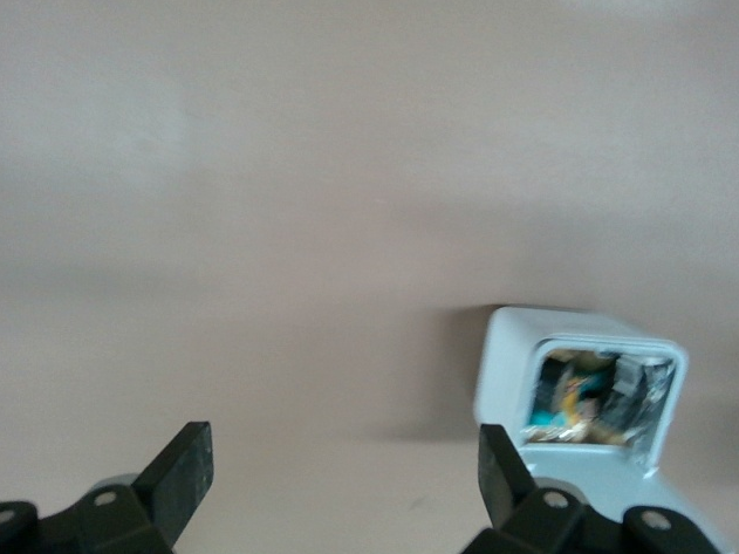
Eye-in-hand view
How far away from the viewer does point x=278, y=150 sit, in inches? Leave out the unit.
17.3
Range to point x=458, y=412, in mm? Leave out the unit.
523
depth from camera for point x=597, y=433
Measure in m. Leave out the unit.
0.418
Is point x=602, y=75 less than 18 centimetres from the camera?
nope
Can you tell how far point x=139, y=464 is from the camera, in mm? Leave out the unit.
500
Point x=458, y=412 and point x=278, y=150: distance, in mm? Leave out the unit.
349
